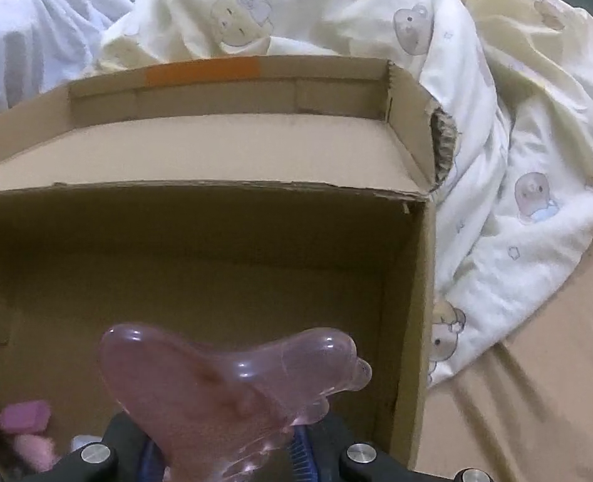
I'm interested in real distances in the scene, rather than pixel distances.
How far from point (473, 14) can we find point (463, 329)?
1.185 feet

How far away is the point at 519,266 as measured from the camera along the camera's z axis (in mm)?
251

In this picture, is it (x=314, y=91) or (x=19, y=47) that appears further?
(x=19, y=47)

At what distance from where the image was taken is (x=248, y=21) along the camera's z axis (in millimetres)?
309

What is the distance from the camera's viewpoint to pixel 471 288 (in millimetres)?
250

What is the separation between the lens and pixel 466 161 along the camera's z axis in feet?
0.882

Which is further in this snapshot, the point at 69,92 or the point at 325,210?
the point at 69,92

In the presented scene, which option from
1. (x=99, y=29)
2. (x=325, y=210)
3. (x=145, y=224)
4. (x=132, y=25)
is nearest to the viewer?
(x=325, y=210)

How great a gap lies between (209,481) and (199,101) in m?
0.286

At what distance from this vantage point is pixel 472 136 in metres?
0.272

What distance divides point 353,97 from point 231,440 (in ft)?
0.872

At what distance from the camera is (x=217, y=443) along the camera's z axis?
0.268 feet

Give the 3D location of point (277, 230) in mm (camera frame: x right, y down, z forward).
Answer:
(-9, -5, 180)

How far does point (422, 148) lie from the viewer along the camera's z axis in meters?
0.156

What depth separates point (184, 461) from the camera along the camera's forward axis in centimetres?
8.2

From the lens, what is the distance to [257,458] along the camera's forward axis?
0.090m

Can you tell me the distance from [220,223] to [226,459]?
11.3 cm

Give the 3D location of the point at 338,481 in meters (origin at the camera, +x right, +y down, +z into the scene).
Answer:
(0.011, 0.051, 0.071)

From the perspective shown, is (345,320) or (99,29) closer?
(345,320)

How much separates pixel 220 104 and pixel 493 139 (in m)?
0.230

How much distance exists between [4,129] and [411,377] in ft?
1.042

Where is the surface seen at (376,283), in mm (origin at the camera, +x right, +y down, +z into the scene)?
(48, 25, 226)

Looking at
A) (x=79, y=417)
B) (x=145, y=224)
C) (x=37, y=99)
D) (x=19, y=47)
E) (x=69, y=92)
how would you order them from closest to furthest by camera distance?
(x=145, y=224), (x=79, y=417), (x=37, y=99), (x=69, y=92), (x=19, y=47)
